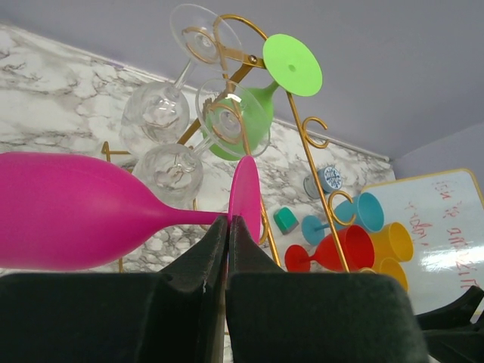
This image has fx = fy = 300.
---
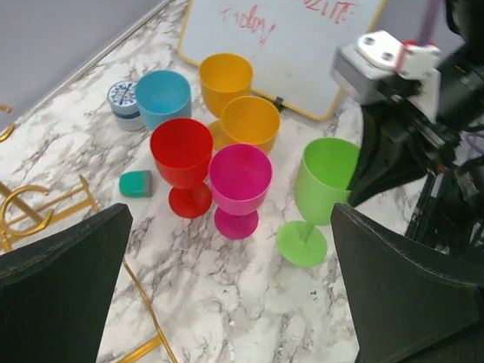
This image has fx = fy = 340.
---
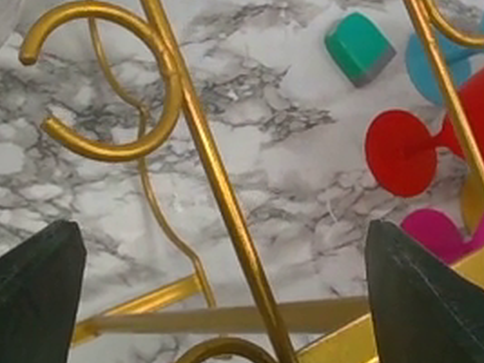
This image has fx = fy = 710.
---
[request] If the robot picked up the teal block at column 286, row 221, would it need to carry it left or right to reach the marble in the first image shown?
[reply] left
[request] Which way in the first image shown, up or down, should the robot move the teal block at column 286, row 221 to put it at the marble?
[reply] up
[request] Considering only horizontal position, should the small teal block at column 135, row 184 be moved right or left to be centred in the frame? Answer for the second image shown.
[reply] right
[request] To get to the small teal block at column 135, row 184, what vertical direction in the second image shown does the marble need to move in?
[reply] up
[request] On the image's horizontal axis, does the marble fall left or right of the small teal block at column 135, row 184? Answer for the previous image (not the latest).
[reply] right
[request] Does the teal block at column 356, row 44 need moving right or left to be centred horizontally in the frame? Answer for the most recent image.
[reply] left
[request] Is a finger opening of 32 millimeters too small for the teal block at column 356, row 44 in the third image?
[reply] yes
